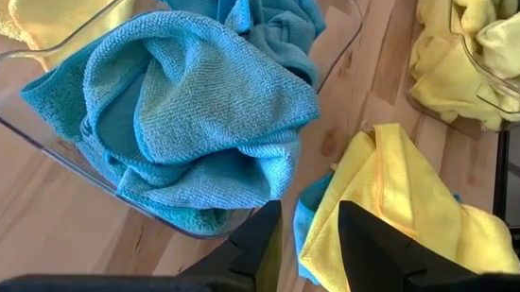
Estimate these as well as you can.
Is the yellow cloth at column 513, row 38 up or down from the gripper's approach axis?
up
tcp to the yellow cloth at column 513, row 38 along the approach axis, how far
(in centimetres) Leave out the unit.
27.2
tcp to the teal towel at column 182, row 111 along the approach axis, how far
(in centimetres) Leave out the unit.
7.7
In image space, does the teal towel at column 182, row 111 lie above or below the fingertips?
above
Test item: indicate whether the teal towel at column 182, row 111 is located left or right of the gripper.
left
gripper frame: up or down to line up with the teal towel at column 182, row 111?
up
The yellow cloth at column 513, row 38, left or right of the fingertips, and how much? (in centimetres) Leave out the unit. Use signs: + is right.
+24.4
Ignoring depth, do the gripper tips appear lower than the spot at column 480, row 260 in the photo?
no
